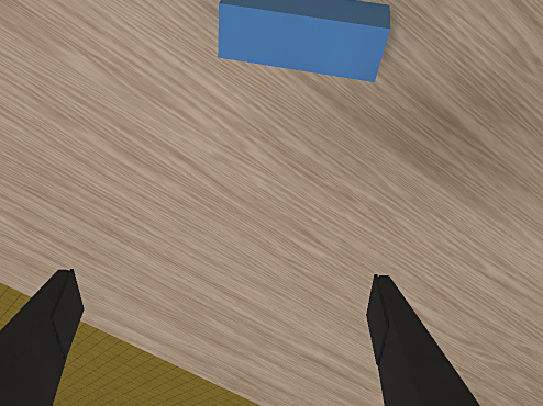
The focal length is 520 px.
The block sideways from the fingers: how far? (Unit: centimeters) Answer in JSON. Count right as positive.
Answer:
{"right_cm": 3.5}
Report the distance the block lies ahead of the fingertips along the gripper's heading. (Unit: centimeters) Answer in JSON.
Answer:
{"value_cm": 19.0}
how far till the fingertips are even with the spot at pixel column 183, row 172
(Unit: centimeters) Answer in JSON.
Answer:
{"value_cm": 26.3}
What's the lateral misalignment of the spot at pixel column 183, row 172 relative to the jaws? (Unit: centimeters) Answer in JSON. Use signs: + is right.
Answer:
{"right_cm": -5.7}
